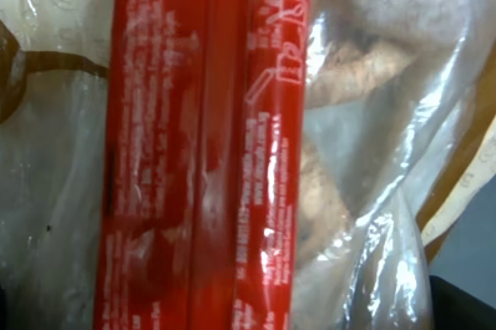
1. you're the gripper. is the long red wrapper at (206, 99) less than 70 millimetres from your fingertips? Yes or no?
Yes.
